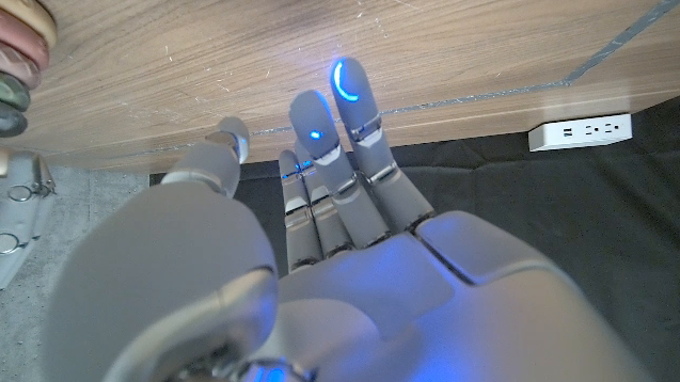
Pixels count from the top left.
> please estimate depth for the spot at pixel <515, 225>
The depth is 56.3 cm.
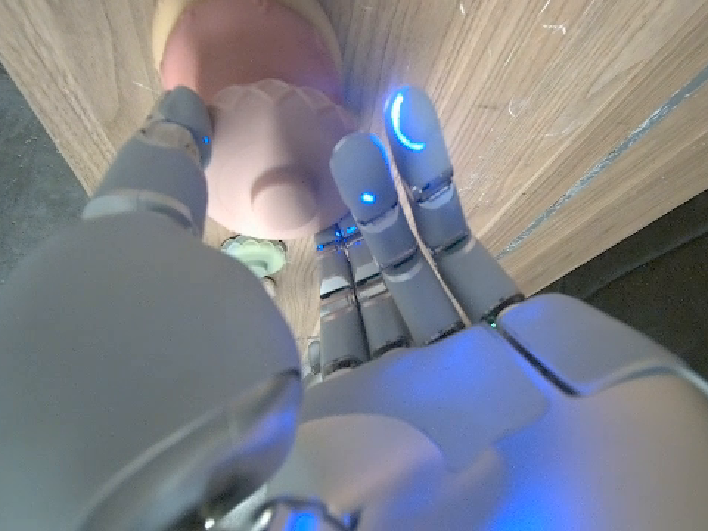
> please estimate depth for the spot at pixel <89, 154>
The depth is 22.6 cm.
